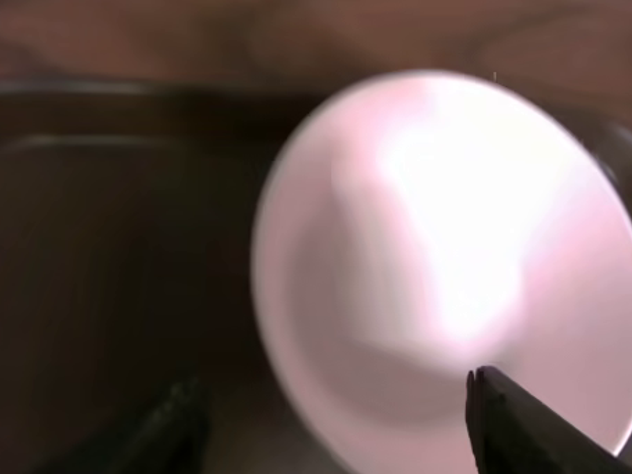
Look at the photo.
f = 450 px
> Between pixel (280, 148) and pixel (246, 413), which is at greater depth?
pixel (280, 148)
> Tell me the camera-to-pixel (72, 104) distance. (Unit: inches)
6
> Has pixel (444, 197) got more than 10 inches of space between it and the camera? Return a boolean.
false
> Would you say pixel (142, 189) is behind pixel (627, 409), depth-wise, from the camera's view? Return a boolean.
true
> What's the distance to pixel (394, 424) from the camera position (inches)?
5
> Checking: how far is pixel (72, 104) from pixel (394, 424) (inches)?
6
